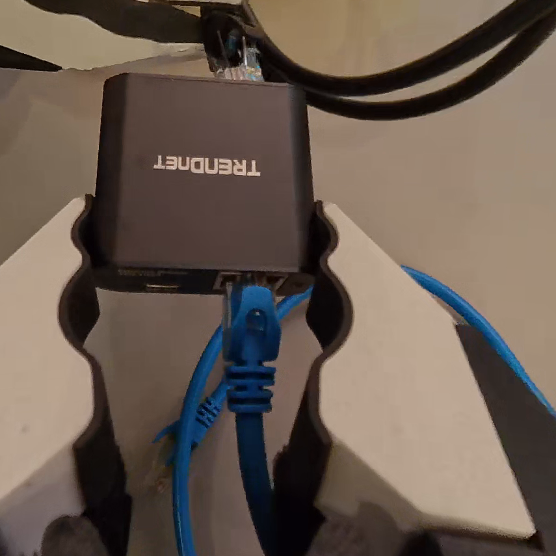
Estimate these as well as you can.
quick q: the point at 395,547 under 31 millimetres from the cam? No.
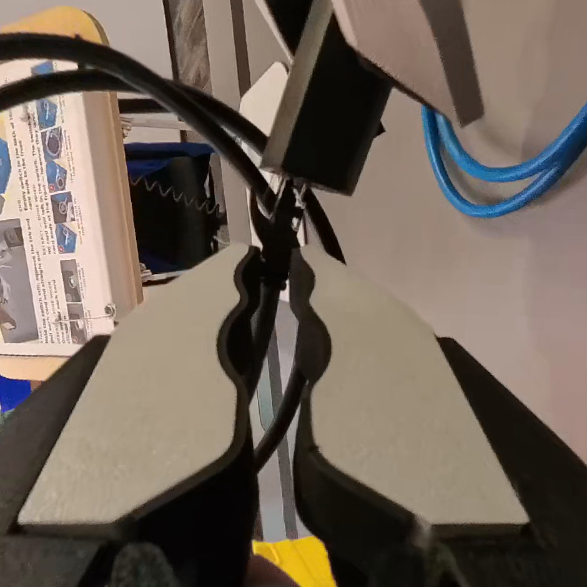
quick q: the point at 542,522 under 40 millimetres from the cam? No.
